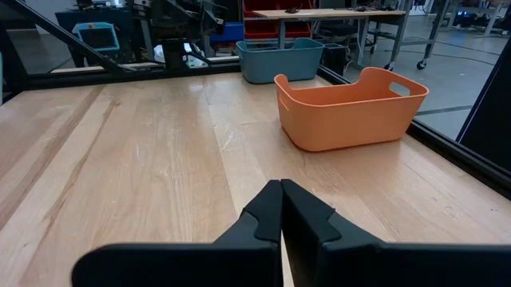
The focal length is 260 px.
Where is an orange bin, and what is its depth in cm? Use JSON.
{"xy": [341, 115], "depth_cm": 32.9}
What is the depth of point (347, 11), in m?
3.207
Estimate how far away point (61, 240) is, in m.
0.247
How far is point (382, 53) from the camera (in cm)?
394.3
